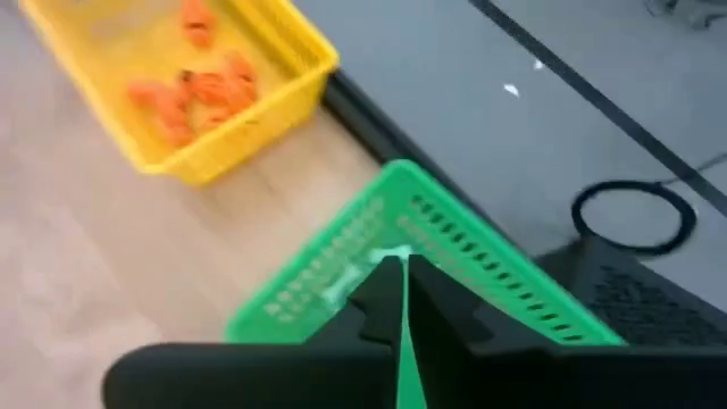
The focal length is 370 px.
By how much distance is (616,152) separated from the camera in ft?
3.983

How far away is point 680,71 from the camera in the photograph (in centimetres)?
141.9

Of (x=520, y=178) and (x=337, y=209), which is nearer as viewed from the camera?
(x=337, y=209)

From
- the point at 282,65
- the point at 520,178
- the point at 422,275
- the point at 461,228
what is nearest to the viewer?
the point at 422,275

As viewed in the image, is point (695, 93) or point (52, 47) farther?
point (695, 93)

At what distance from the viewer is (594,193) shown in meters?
1.163

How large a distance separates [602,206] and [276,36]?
3.978ft

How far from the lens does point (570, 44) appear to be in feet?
4.709

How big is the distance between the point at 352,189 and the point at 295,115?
2.24 inches

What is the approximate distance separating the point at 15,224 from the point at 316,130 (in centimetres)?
18.3

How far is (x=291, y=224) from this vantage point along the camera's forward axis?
0.221 m

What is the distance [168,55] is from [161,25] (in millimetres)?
24

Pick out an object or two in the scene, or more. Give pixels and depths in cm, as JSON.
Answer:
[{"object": "green bin", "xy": [477, 267], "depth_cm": 19.2}]

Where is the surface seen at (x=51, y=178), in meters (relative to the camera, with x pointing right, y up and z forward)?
(-0.190, 0.016, 0.221)

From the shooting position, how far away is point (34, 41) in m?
0.254

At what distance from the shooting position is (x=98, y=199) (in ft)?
0.717

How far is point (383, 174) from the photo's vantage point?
175 mm

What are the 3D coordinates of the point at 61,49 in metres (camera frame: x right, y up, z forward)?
(-0.157, 0.081, 0.188)
